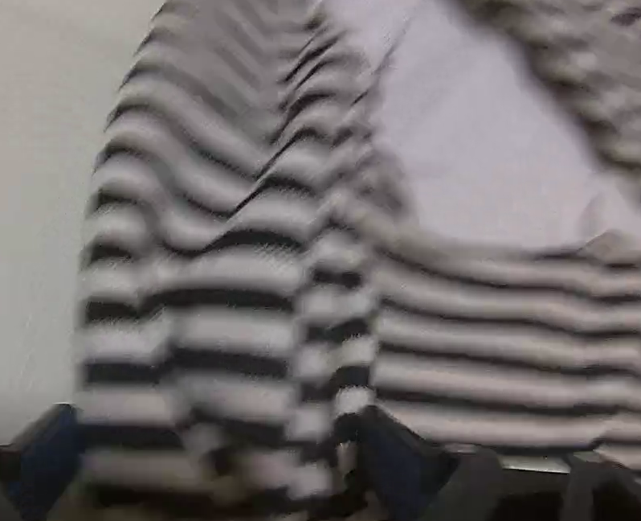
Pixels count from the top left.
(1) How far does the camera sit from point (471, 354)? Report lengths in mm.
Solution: 206 mm
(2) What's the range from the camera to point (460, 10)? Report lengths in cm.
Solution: 25.9 cm
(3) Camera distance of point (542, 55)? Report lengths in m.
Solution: 0.258 m
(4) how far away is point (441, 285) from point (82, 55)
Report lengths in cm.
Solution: 15.0 cm
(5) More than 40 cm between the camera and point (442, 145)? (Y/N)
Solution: N
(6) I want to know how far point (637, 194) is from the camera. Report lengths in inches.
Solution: 10.2 in
